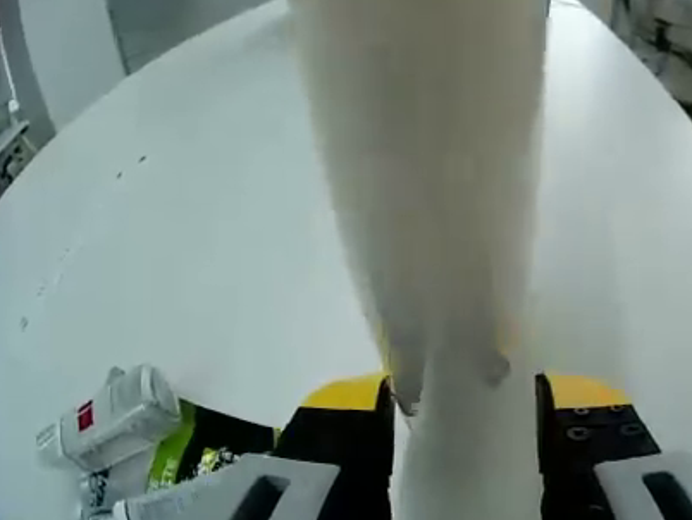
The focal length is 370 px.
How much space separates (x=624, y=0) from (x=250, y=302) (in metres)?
2.118

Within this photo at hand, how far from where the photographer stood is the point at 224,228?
0.830 ft

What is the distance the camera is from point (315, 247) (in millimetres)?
222

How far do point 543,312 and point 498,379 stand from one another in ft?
0.143

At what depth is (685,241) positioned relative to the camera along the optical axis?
155mm

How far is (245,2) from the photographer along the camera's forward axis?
1980mm

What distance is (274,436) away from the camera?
148 mm

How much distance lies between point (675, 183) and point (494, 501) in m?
0.260

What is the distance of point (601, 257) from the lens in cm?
16.9

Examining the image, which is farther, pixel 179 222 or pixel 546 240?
pixel 179 222

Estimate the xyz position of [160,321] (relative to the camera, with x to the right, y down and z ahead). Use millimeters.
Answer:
(-121, 40, 209)

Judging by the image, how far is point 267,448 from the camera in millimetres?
145

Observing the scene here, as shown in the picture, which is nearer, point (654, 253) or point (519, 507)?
point (519, 507)

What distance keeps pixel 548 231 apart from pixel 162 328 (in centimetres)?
24.4

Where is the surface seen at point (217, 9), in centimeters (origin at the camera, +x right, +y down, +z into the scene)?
(-106.4, -167.5, 204.3)

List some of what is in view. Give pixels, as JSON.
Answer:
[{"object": "tall cream-white plastic tube", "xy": [419, 90]}, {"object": "red label", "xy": [109, 420]}]

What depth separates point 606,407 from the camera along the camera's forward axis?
0.069m

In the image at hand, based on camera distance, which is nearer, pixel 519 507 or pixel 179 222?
pixel 519 507
